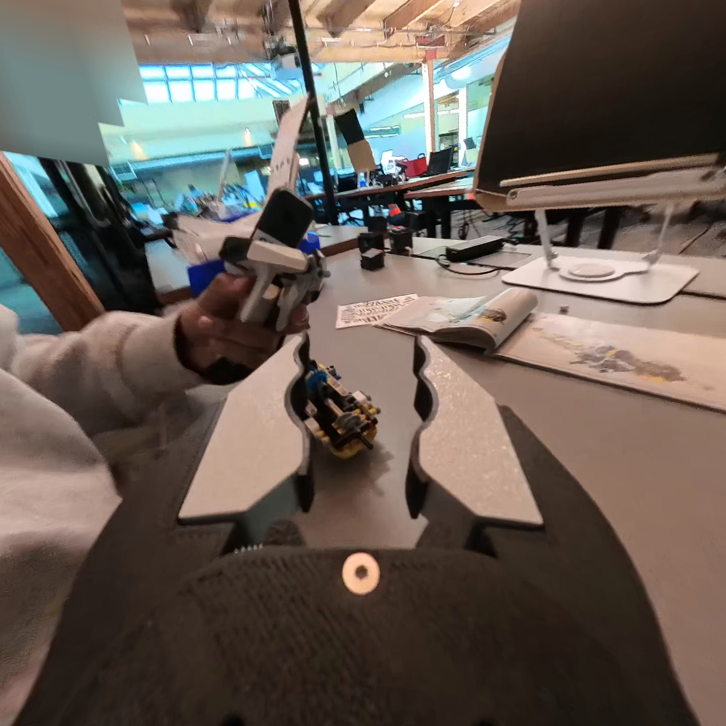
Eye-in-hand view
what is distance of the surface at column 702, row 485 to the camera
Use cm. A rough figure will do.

The depth is 19 cm.

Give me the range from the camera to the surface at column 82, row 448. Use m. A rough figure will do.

0.23 m, roughly.

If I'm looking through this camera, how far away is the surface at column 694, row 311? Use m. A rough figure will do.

0.36 m from the camera.

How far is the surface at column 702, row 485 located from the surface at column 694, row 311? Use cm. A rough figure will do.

Estimated: 28 cm.

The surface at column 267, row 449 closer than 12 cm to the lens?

Yes

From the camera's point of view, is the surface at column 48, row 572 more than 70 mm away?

Yes

